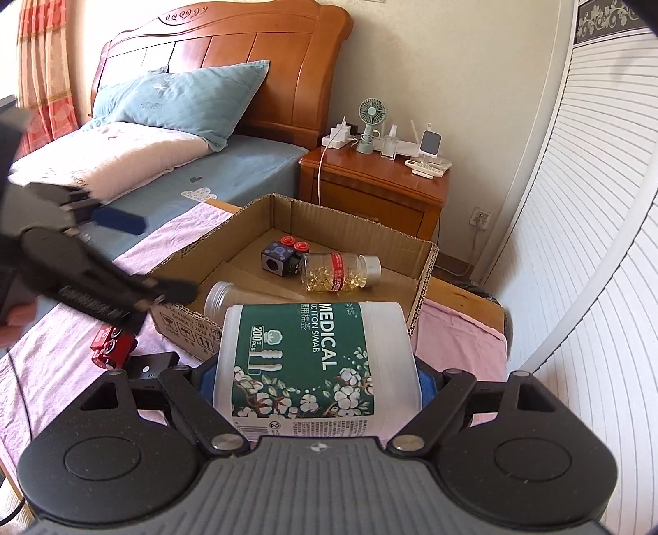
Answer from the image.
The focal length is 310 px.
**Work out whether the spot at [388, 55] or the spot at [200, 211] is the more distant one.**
spot at [388, 55]

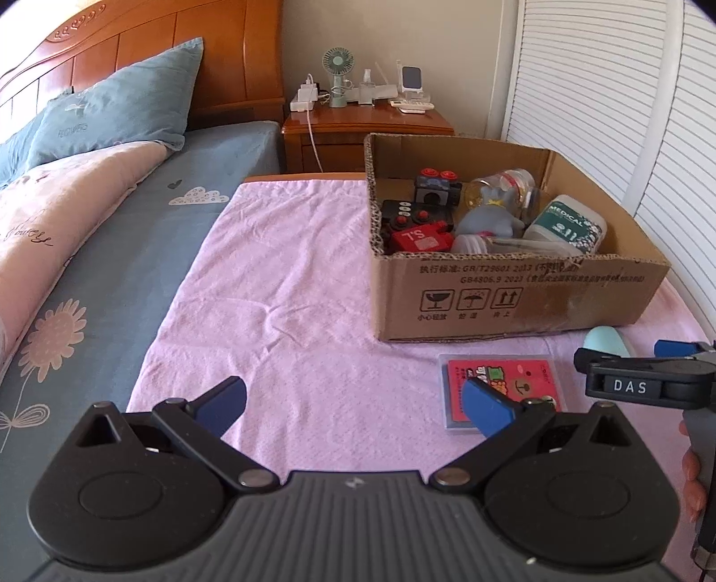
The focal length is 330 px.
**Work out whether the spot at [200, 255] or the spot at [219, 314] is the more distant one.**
spot at [200, 255]

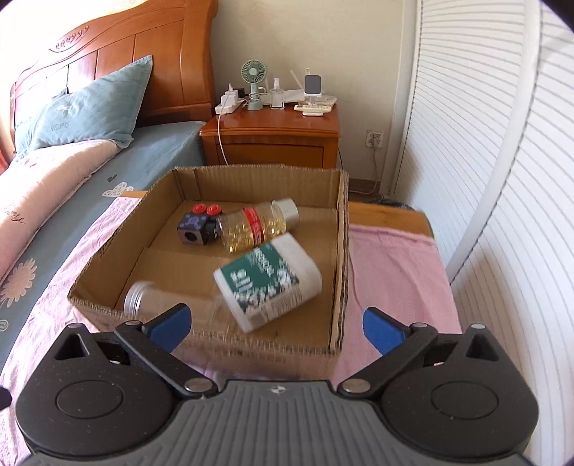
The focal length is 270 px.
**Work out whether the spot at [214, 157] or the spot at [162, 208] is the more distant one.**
spot at [214, 157]

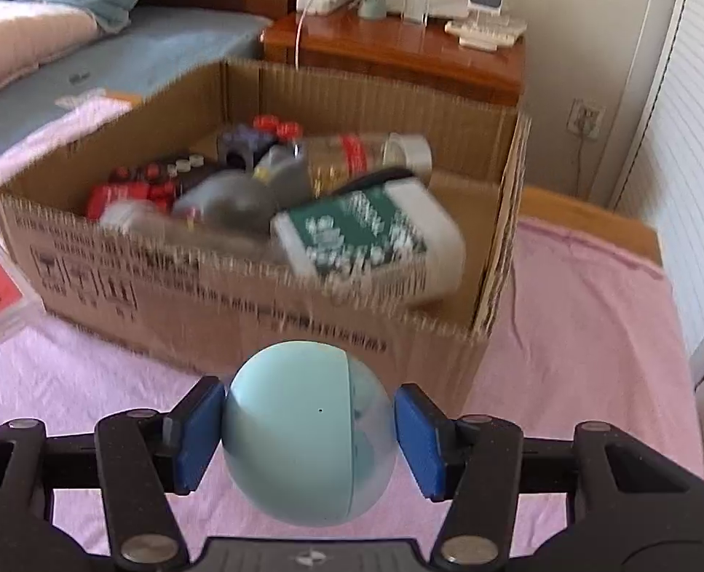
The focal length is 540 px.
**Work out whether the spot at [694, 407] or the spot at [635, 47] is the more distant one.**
spot at [635, 47]

